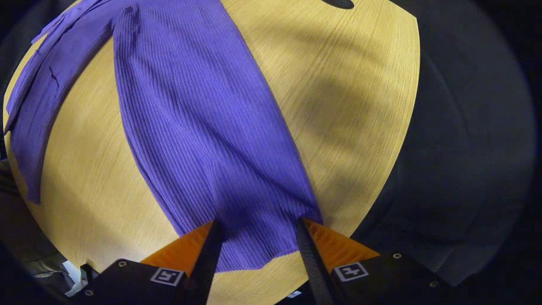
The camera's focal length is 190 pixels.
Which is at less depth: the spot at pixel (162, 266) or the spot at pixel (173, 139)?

The spot at pixel (162, 266) is closest.

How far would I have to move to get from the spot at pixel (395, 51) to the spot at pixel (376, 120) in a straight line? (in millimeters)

Just about 119 millimeters.

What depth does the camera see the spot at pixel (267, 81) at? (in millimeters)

I'd estimate 147 millimeters.

